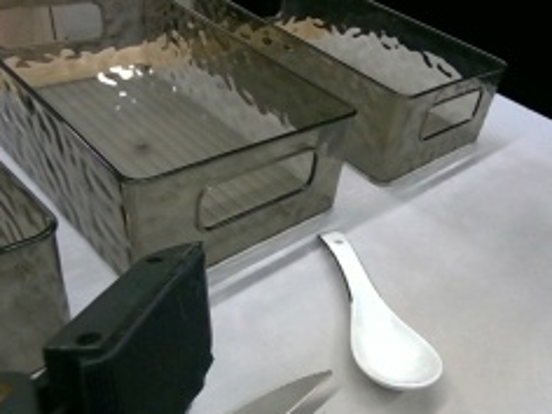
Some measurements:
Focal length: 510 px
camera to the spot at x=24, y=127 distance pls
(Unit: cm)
32.0 centimetres.

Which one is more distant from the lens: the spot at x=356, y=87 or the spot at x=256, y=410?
The spot at x=356, y=87.

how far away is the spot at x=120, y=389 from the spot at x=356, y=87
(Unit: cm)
33.4 centimetres.

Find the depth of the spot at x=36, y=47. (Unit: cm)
44.2 centimetres.

